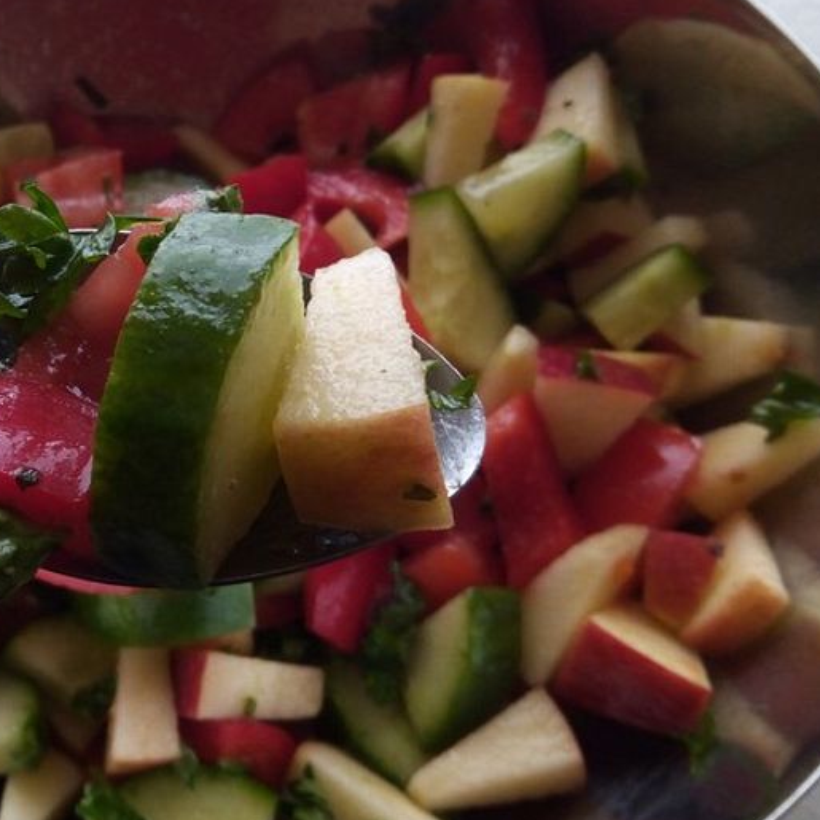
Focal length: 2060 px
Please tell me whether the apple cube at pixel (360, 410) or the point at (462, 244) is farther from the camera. The point at (462, 244)
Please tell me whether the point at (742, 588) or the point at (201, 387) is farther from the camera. The point at (742, 588)
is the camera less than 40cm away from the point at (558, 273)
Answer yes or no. Yes
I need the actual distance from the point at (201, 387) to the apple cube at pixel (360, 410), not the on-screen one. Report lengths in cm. 1.8cm
